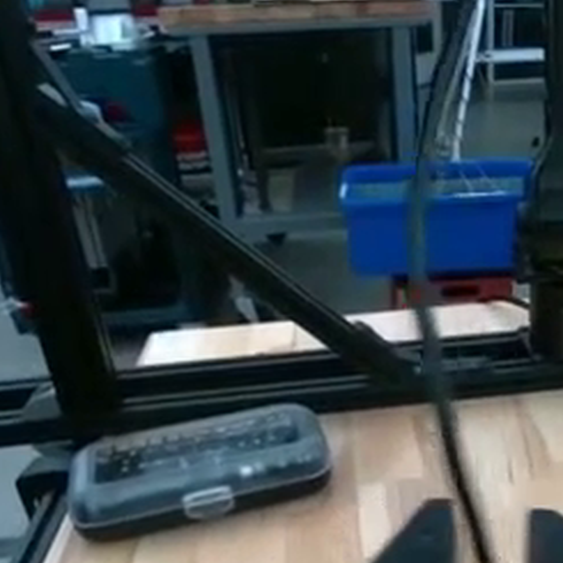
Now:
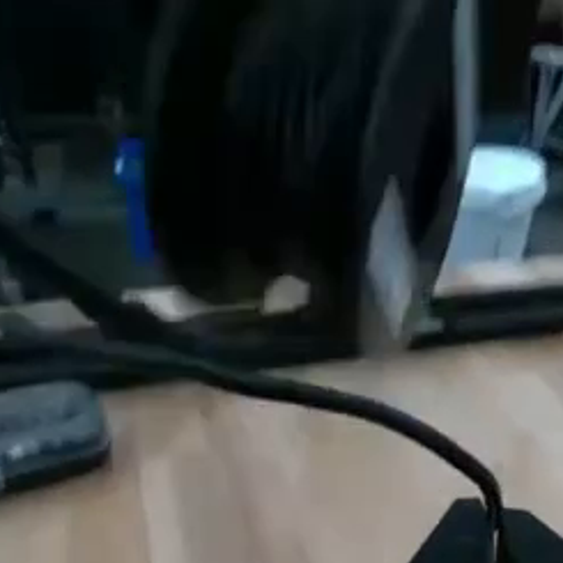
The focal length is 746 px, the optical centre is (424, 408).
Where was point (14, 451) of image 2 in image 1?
[244, 470]
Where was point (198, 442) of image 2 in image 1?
[416, 470]
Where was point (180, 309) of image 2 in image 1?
[402, 332]
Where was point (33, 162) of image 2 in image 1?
[268, 189]
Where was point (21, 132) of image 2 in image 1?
[259, 163]
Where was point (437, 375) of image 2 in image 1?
out of view
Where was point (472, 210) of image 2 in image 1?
out of view
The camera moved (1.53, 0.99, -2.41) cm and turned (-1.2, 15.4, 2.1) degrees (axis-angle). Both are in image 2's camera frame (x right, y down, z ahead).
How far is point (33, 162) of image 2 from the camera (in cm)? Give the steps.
In image 1: (268, 189)
Lens distortion: small
With the camera's turn undone = (268, 189) rotated by (1.2, -15.4, -2.1) degrees = (29, 159)
Parallax in x = 29 - 33 = -4 px, too small to triangulate
Depth by eye ≈ 266.7 cm
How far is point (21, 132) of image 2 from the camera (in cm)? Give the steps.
In image 1: (259, 163)
Lens distortion: small
With the camera's turn undone = (259, 163) rotated by (1.2, -15.4, -2.1) degrees = (16, 129)
Parallax in x = 16 - 21 = -5 px, too small to triangulate
Depth by eye ≈ 278.1 cm
